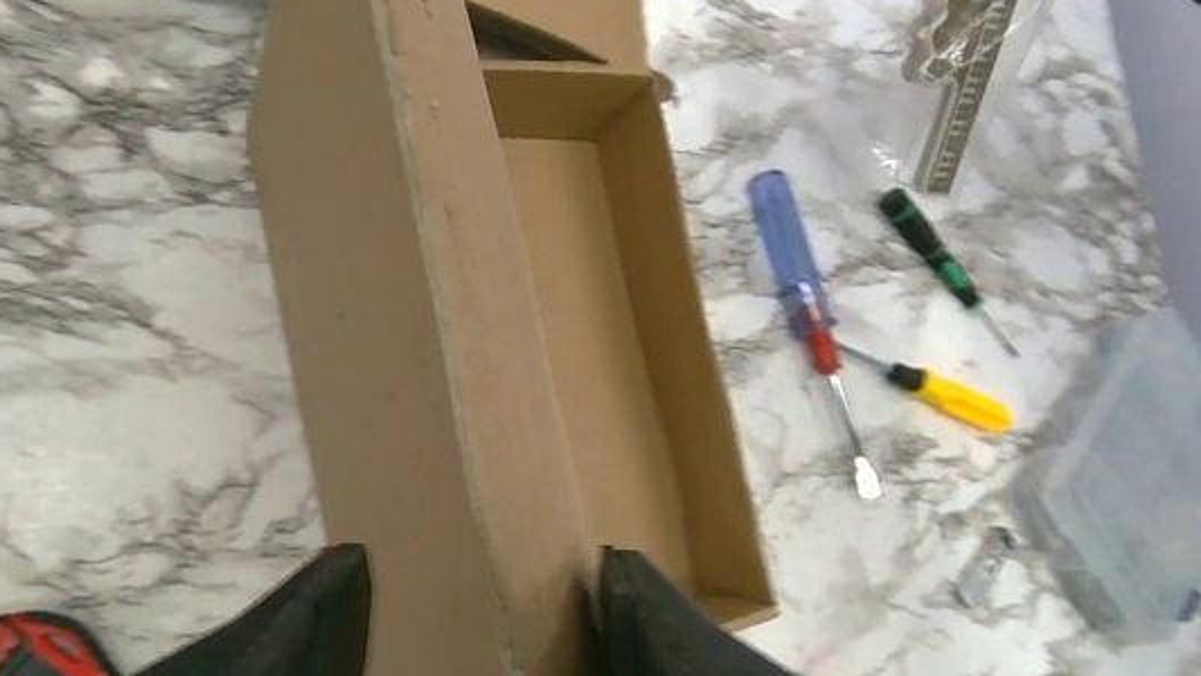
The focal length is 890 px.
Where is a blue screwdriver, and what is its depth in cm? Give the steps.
Location: (774, 203)
Endpoints: (762, 174), (867, 498)
Size in the image = √((867 − 762)² + (498 − 174)²) = 341 px
Actual size ≈ 19.8 cm
Distance = focal length × actual size / size in the image = 890 × 19.8 / 341 = 51.7 cm
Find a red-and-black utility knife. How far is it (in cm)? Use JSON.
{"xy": [32, 661], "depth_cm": 31.1}
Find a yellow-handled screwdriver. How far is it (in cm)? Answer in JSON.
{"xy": [954, 399], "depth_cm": 54.3}
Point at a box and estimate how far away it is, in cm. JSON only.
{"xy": [512, 395], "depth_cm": 13.7}
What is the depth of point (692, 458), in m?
0.42
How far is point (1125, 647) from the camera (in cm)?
60.5
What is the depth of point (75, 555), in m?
0.34
